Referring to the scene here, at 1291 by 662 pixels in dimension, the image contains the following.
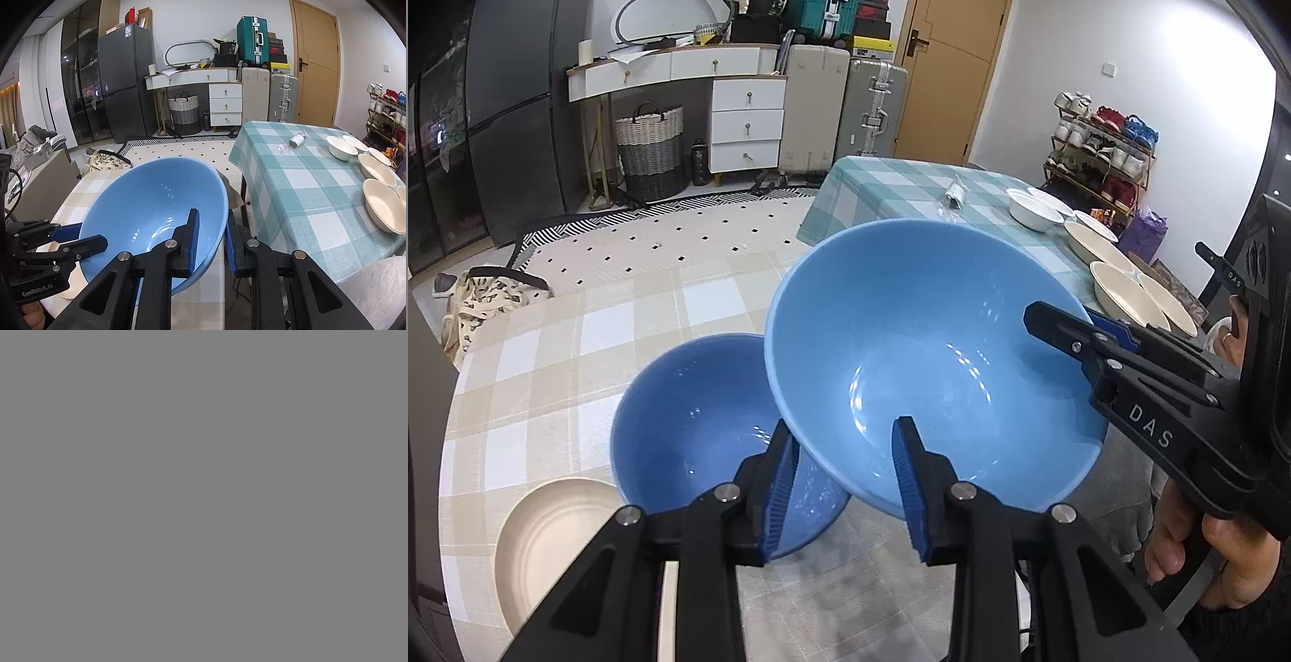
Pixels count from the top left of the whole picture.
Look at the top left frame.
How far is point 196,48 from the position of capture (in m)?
1.433

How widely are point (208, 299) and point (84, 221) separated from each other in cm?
22.6

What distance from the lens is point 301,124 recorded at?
204.6 cm

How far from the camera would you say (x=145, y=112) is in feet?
5.127

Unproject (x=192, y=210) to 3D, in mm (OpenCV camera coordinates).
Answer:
(-14, 27, 118)

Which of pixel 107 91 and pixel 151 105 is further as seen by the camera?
pixel 151 105

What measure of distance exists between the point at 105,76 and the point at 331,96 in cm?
319.1

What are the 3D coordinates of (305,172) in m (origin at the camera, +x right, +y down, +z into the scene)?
(0.243, -0.008, 0.344)

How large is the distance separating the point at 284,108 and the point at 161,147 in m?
1.379

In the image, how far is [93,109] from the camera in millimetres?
1475

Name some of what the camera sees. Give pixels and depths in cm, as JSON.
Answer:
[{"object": "small wrapped roll", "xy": [295, 142], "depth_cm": 44.5}, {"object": "teal checked table", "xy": [305, 177], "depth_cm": 32.7}]

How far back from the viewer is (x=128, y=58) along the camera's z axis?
43.25 inches

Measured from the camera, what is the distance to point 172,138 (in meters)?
1.660

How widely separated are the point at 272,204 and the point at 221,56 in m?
1.567

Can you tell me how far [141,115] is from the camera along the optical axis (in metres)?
1.513

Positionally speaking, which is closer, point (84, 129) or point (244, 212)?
point (244, 212)

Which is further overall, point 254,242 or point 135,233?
point 135,233

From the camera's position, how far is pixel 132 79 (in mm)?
1251
